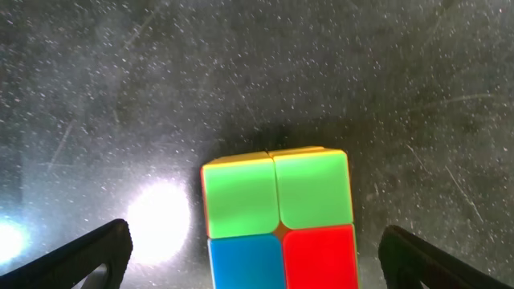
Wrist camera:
Query: Say whether the colour cube near (x=277, y=216) is less than 3.1cm from the pincer tips. Answer yes or no.
Result: yes
